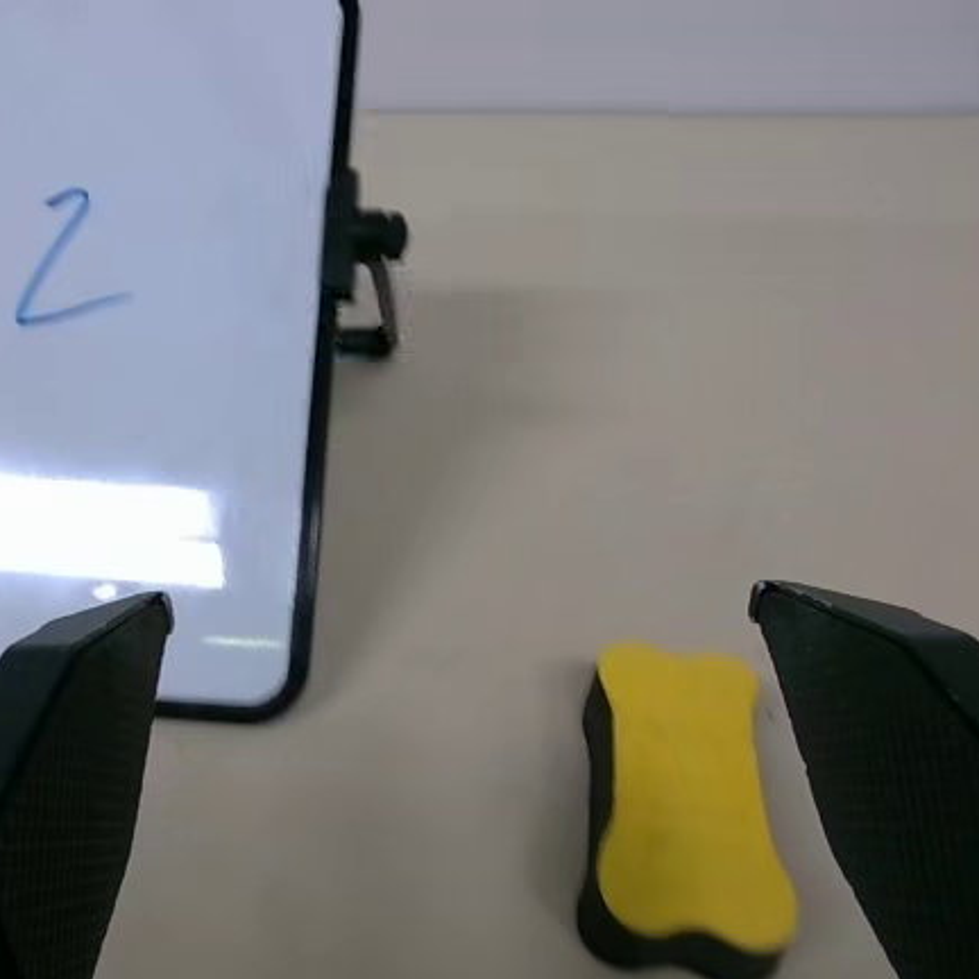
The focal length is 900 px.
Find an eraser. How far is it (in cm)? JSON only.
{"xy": [687, 812], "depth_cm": 18.1}
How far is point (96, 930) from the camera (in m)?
0.08
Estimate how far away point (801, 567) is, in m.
0.25
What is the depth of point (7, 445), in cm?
22.0
